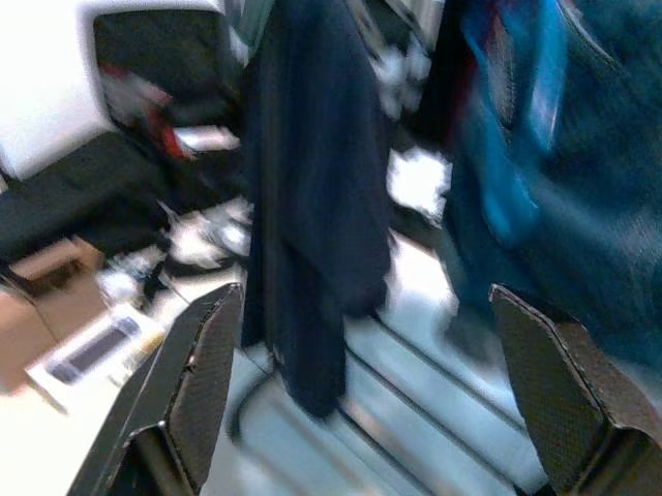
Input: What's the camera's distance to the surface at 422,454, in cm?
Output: Approx. 83.8 centimetres.
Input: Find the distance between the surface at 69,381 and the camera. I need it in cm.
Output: Approx. 89.6 centimetres.
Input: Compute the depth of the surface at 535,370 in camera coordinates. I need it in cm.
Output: Approx. 8.9 centimetres.
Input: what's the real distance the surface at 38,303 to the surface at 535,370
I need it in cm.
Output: Approx. 103.6 centimetres.
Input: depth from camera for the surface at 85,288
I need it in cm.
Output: Approx. 95.5 centimetres.
